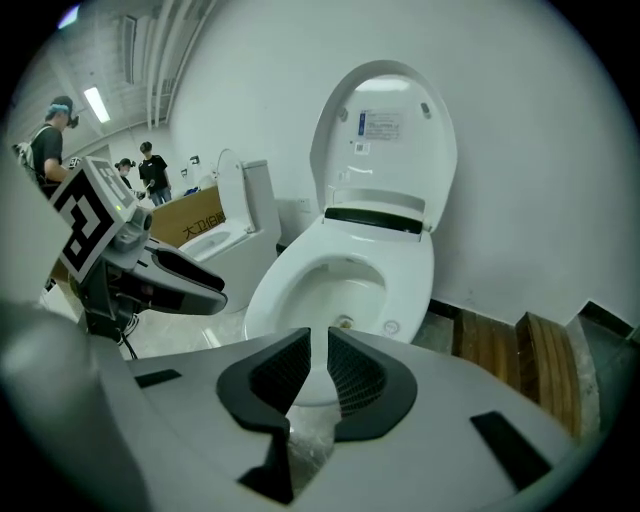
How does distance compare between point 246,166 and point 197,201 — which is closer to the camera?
point 246,166

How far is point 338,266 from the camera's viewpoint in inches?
21.32

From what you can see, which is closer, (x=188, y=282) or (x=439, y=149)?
(x=188, y=282)

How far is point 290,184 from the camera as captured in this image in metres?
0.84

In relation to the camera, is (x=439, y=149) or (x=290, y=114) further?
(x=290, y=114)

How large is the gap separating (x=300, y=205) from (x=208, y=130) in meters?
1.50

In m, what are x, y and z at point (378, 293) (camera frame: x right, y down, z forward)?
(0.198, 0.132, 0.478)

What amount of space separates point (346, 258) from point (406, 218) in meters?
0.20

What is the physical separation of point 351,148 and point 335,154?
6.0 centimetres

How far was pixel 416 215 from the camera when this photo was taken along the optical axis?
38.9 centimetres

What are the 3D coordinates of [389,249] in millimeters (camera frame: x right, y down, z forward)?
(181, -12, 370)

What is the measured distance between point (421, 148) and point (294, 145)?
2.008 ft

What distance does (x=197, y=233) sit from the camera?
2.901ft

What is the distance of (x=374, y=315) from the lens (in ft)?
1.51

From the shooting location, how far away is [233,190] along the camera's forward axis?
0.67 metres

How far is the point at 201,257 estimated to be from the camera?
0.55 m

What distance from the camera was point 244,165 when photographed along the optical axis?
56.6 cm

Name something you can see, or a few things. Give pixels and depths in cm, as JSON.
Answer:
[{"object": "lid", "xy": [385, 120], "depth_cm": 35.2}]
